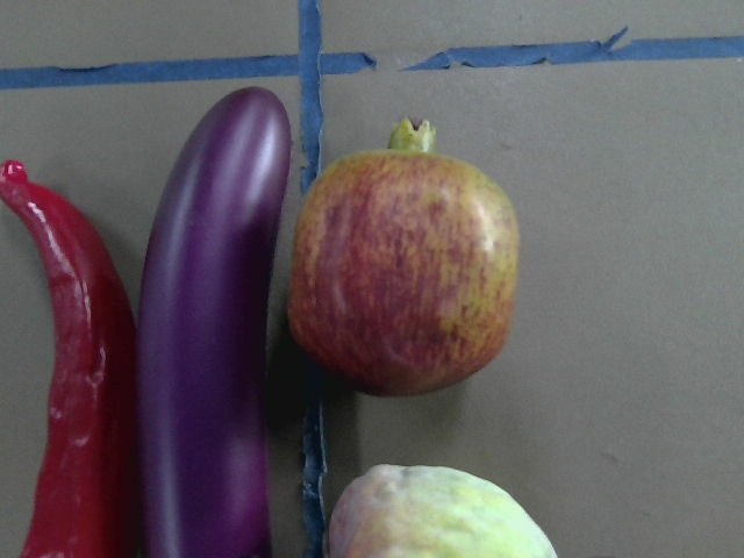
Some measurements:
Panning a tight window horizontally from the eggplant toward the yellow-red fruit at pixel (x=407, y=256): is that a pan to the left or right? -> right
Sweeping your eyes across the image from right to left, which do you reach first, the yellow-red fruit at pixel (x=407, y=256) or the eggplant? -> the yellow-red fruit
